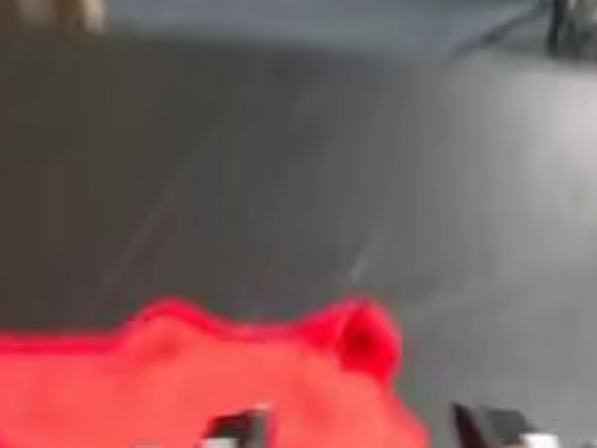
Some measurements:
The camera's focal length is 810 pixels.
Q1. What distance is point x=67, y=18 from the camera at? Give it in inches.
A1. Approximately 50.8 inches.

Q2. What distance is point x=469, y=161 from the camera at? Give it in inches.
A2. Approximately 19.6 inches.

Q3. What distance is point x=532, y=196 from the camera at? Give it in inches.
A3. Approximately 18.4 inches.

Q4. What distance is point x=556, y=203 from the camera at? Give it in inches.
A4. Approximately 18.1 inches.

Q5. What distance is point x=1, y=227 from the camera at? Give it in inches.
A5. Approximately 18.0 inches.

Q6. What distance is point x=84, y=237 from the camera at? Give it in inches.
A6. Approximately 17.6 inches.

